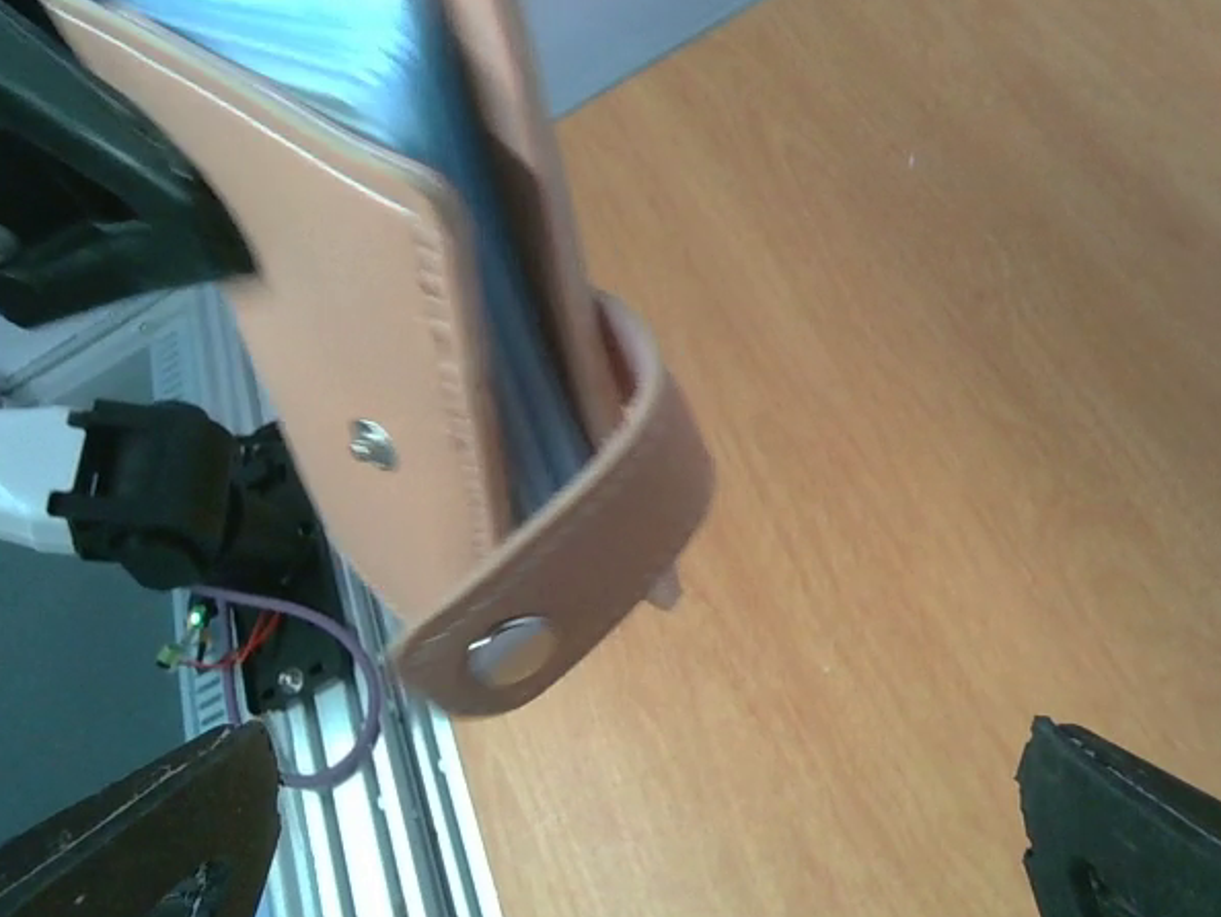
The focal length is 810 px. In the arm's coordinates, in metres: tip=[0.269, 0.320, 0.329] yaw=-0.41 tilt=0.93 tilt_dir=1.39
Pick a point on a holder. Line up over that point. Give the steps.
Holder: at (371, 323)
Spot straight below the gripper: (844, 843)
Gap right in the picture ≈ -0.025 m
Gap up in the picture ≈ 0.047 m
Picture right, in the arm's axes = (cos(yaw), sin(yaw)) = (cos(-0.41), sin(-0.41)) = (0.917, -0.399)
Picture up, in the arm's axes = (-sin(yaw), cos(yaw)) = (0.399, 0.917)
Move = gap right × picture right + gap up × picture up = -0.025 × (0.917, -0.399) + 0.047 × (0.399, 0.917) = (-0.004, 0.053) m
New position = tip + move = (0.269, 0.320) + (-0.004, 0.053) = (0.265, 0.373) m
Distance to move = √((-0.004)² + 0.053²) = 0.053 m
Lined up before the move (within 0.02 m)? 0.053 ≥ 0.02, so no
